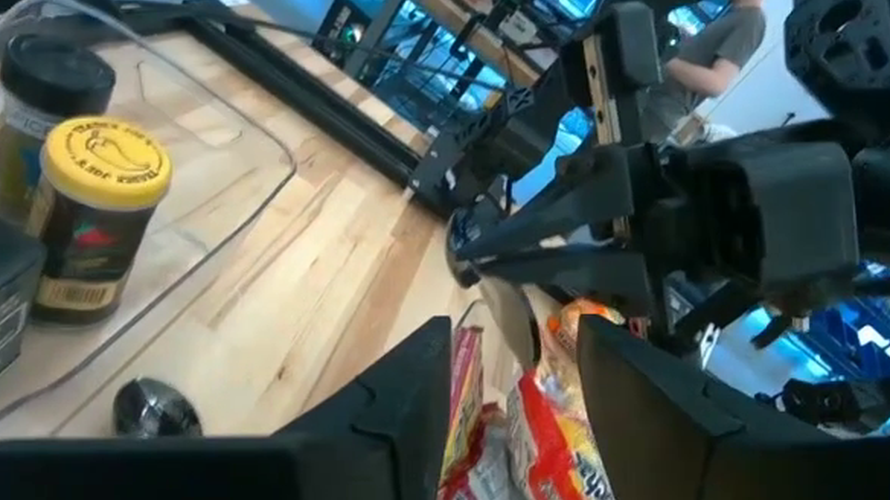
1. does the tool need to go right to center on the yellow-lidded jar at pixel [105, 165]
No
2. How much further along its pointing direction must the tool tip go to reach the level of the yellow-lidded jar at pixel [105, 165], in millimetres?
About 123 mm along the axis.
